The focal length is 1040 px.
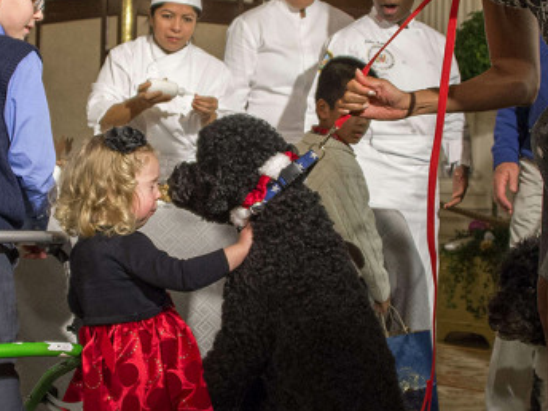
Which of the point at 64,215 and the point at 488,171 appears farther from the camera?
the point at 488,171

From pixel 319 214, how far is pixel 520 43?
0.48 m

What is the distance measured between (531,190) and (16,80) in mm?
1701

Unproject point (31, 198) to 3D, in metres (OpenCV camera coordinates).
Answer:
(-0.54, -0.02, 2.29)

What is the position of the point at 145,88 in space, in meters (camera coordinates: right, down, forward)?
(-0.42, -0.38, 3.39)

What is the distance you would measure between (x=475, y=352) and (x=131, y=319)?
373cm

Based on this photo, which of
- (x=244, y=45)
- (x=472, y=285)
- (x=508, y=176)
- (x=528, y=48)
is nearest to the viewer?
(x=528, y=48)

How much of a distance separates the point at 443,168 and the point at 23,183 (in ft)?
8.44

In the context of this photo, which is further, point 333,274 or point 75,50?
point 75,50

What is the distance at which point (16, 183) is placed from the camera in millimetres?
2223

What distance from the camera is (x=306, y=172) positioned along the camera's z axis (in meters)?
2.00

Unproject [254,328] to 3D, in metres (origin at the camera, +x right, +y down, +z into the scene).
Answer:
(-0.04, 0.24, 1.99)

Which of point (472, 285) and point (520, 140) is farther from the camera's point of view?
point (472, 285)

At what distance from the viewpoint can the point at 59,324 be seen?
2.69 m

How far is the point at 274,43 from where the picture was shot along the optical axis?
4.22 metres

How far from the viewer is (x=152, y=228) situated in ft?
8.82

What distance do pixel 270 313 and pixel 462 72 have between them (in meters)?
3.78

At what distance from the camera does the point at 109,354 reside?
211 cm

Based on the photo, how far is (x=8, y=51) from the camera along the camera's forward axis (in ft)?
7.17

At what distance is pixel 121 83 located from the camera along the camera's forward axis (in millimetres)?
3968

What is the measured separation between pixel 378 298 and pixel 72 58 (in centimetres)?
374

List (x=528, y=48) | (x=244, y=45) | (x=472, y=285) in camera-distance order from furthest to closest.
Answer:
(x=472, y=285)
(x=244, y=45)
(x=528, y=48)

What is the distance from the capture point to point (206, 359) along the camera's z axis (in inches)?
82.4
